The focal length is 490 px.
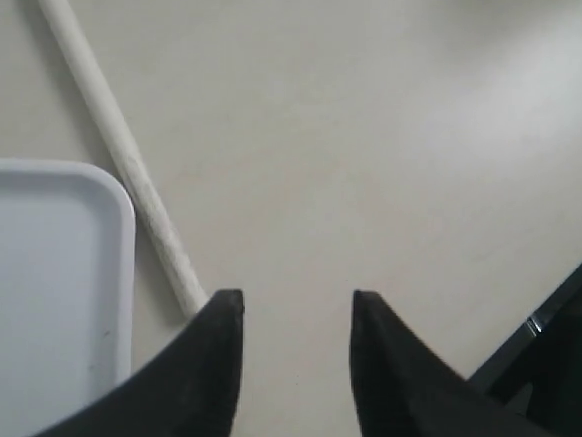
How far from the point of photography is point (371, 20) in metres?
0.316

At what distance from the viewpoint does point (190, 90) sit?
27.6 cm

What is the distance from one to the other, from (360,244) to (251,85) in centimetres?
11.4

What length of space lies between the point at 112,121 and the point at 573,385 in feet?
1.033

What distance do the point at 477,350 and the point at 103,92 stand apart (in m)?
0.263

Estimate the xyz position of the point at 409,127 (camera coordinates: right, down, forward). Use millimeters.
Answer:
(76, -59, 313)

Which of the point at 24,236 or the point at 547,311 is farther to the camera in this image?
the point at 547,311

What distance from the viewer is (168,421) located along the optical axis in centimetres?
6.7

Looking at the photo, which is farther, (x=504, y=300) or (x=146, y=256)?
(x=504, y=300)

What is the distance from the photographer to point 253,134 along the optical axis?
28.4cm

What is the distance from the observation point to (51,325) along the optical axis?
0.242 metres

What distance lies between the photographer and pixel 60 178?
248 mm

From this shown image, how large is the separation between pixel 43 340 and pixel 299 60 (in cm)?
20.5

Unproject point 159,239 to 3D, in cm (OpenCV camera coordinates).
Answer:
(-6.7, 1.1, 25.5)

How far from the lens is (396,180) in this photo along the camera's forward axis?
305mm

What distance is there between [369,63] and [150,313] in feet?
0.654

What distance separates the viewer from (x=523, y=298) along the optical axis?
0.319m

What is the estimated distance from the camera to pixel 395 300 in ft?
0.968

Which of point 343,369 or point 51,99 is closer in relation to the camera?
point 51,99

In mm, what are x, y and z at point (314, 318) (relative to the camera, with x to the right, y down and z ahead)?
(13, 56, 280)

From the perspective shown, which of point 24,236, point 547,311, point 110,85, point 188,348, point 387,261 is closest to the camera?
point 188,348

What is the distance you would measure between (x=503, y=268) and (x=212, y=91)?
0.213 meters

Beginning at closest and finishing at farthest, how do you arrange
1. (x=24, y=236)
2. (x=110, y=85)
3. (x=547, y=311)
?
(x=24, y=236) < (x=110, y=85) < (x=547, y=311)
